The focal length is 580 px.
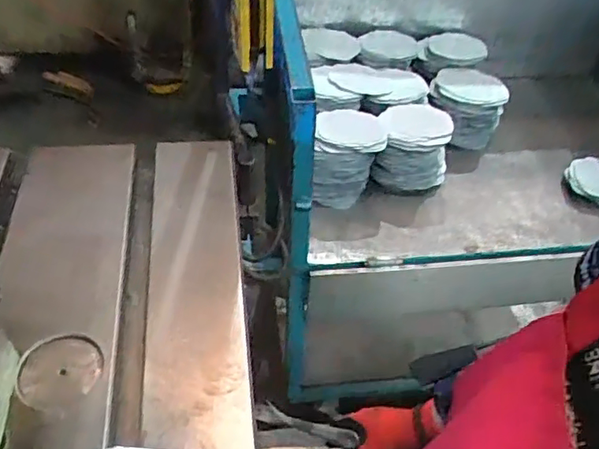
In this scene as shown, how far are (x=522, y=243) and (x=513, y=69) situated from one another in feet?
1.481

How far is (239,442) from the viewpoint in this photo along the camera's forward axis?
563 millimetres

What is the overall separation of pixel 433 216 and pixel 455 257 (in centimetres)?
11.0

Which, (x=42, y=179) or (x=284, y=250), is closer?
(x=42, y=179)

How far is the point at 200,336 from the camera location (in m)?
0.650

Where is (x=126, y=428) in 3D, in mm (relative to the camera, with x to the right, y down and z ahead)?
(-185, 217, 618)

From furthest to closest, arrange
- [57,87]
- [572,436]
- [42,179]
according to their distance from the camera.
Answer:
[57,87] > [42,179] > [572,436]

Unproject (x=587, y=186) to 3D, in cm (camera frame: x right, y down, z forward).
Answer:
(61.6, -8.2, 123.8)

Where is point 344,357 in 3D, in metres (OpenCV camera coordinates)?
(0.118, 0.345, 1.506)

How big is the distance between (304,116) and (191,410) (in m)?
0.472

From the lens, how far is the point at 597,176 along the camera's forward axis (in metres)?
1.239

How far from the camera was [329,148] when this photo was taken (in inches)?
44.86

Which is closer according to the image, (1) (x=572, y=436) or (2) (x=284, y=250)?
(1) (x=572, y=436)

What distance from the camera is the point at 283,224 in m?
0.971

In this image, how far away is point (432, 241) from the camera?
3.795 ft

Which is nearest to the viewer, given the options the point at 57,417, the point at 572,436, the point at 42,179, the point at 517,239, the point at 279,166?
the point at 572,436

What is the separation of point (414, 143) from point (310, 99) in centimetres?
35.6

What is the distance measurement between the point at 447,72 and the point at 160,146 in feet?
2.364

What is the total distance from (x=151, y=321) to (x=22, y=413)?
0.170 metres

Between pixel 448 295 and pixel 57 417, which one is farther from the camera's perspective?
pixel 448 295

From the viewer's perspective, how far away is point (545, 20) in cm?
135.7

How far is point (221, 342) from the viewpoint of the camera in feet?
2.108

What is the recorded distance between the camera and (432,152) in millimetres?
1163
